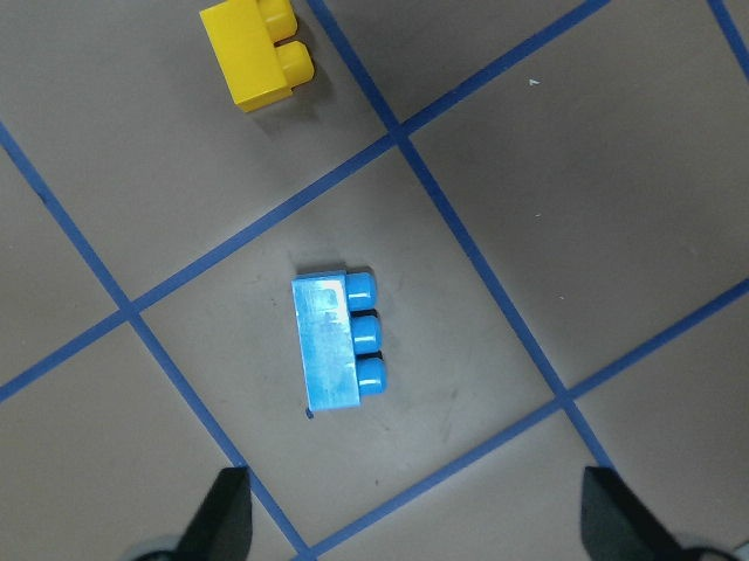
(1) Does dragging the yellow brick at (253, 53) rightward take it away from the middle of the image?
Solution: no
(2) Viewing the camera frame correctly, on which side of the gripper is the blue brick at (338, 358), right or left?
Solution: left
